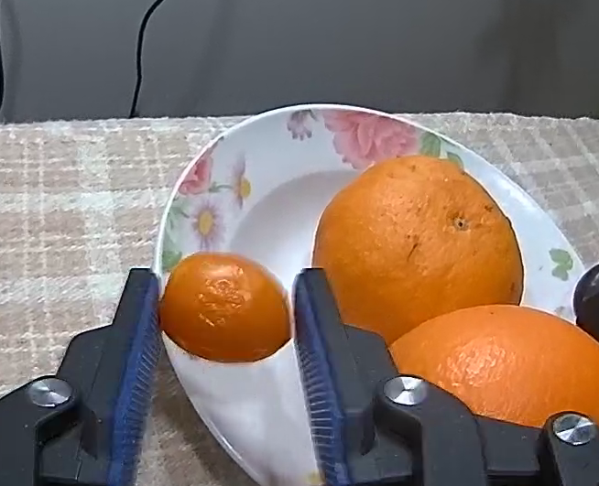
**Let me know the depth of the small mandarin at [227, 308]. Answer in cm. Number only.**
11.1

**is the camera less than 10 cm away from point [264, 174]
Answer yes or no.**
no

**Need the camera-distance difference: point [39, 52] minus the white floral plate at [239, 174]. Answer in cm. Number only.**
17.4

**In this picture, how far from the camera is point [90, 108], in cm? Number only.**
43.3

**what is distance of point [161, 108] to the camera
Answer in cm. Number only.**
46.6

